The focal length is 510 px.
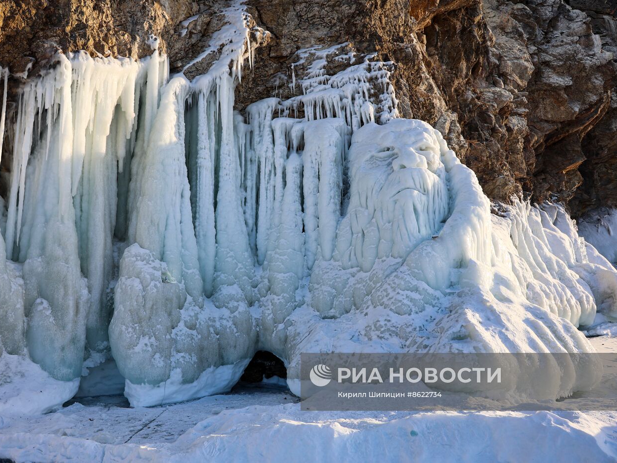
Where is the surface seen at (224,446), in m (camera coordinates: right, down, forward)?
(-1.18, 3.04, 7.13)

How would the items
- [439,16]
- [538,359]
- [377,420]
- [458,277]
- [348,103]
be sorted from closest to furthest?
[377,420]
[538,359]
[458,277]
[348,103]
[439,16]

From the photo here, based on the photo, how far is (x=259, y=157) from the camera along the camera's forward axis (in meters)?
14.6

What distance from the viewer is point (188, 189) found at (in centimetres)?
1295

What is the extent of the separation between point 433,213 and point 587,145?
64.7ft

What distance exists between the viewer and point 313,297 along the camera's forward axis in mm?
12855

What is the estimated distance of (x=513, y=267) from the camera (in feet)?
52.5

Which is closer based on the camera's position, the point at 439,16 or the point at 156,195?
the point at 156,195

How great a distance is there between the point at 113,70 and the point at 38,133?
2.30 m

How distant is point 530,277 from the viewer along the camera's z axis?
659 inches

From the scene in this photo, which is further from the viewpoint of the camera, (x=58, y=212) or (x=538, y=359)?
(x=58, y=212)

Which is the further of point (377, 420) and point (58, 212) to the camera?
point (58, 212)

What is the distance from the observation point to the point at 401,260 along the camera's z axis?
1168cm

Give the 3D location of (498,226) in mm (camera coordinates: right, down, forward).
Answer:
(6769, -193, 18110)

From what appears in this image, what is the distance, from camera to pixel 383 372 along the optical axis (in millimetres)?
10581

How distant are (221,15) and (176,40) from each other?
1.78 meters

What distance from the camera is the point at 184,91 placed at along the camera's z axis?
13675 millimetres

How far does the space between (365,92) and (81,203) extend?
27.9 ft

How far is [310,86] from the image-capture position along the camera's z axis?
15464mm

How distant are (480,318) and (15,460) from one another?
8.39 meters

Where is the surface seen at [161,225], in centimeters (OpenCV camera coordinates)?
(-356, -14, 1223)

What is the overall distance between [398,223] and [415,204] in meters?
0.62

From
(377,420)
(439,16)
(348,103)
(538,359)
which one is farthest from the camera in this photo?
(439,16)
